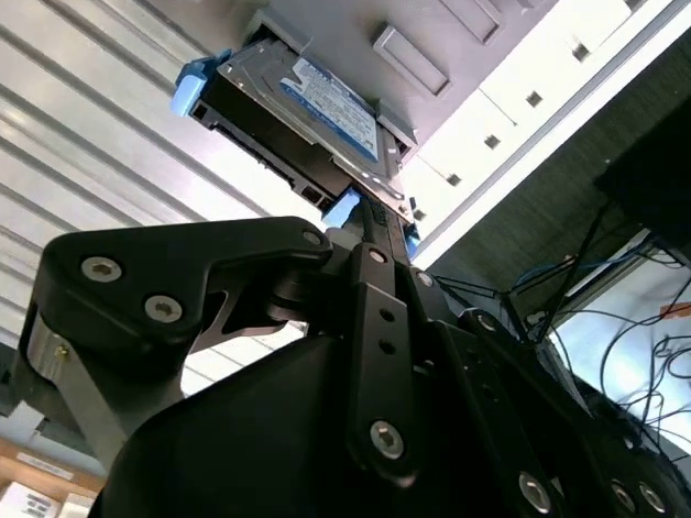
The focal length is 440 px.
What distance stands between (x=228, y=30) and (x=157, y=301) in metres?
0.27

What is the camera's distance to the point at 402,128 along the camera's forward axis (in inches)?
11.45

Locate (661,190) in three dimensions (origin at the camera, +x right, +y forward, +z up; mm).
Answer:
(745, 1019, 161)

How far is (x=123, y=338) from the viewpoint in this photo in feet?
0.22

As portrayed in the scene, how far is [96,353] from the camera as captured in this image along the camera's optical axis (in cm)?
7.1

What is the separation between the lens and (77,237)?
7.8 centimetres

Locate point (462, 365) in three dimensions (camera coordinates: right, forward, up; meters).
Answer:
(0.024, 0.088, -0.021)

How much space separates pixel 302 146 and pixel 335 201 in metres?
0.03

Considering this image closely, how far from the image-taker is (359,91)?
0.30 meters

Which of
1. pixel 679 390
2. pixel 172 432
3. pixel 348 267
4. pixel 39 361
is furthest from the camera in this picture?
pixel 679 390

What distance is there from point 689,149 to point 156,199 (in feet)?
3.86

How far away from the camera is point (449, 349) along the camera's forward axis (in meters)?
0.09

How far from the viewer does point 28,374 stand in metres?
0.08

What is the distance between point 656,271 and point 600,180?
0.966ft

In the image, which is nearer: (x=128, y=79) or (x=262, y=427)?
(x=262, y=427)

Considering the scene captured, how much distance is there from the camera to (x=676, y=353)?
52.23 inches

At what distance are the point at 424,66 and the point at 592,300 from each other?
1180 mm

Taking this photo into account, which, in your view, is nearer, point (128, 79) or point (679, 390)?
point (128, 79)

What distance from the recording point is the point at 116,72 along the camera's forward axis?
30.4cm

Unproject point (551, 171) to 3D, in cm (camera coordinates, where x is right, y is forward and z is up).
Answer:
(56.1, 118.0, 23.9)

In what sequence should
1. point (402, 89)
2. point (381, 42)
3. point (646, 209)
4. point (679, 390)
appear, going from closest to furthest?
point (381, 42) < point (402, 89) < point (646, 209) < point (679, 390)

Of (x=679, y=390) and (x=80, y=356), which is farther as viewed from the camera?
(x=679, y=390)

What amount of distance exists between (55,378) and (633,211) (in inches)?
48.58
